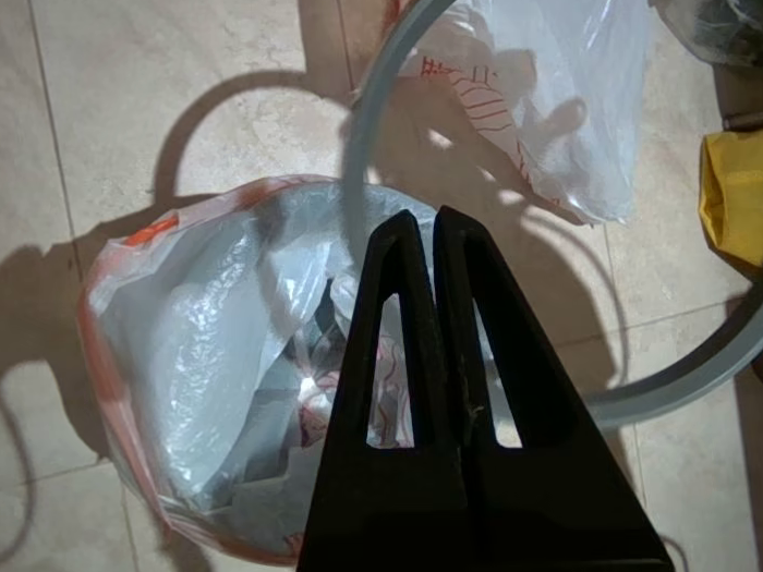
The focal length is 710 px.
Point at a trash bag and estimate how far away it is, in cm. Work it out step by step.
Pixel: (215, 312)
Edge pixels: (169, 525), (242, 186)
Size in the image = √((242 - 169)² + (525 - 186)²) = 347 px
Physical size ≈ 22.0 cm
Depth = focal length · physical size / size in the image = 710 · 22.0 / 347 = 45.0 cm
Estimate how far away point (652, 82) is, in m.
0.89
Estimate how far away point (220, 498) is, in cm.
45.9
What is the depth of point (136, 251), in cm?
43.0
